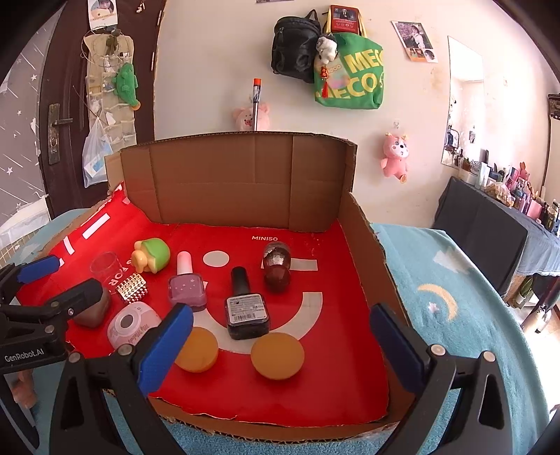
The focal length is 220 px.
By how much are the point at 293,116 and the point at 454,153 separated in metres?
0.96

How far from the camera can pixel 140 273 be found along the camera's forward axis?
210mm

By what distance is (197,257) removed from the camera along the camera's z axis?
0.811 feet

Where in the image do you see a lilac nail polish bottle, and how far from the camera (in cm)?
[186, 284], 18.0 cm

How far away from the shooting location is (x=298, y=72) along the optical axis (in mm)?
733

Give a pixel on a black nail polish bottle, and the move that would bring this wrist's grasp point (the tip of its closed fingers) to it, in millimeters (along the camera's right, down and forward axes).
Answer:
(246, 307), offset (-28, 15, 35)

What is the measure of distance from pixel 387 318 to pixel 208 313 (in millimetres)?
150

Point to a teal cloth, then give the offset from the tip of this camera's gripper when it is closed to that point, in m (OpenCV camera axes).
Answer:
(455, 298), offset (0.222, 0.034, 0.071)

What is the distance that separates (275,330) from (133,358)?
0.13 metres

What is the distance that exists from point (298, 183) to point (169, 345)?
23.9cm

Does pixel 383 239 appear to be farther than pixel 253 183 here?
Yes

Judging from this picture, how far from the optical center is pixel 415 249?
0.30 metres

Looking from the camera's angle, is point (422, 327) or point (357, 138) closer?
point (422, 327)

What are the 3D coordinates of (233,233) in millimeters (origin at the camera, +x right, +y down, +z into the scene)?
(-66, -14, 298)

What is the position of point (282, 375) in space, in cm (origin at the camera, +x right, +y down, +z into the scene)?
(0.1, 8.6, 12.1)

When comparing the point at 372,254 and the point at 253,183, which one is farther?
the point at 253,183

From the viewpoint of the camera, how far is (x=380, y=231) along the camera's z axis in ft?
1.12

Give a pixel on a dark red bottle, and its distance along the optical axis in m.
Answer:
(277, 267), 0.207 m

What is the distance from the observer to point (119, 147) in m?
0.79

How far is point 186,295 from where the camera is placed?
17.0cm

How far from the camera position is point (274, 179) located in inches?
10.73
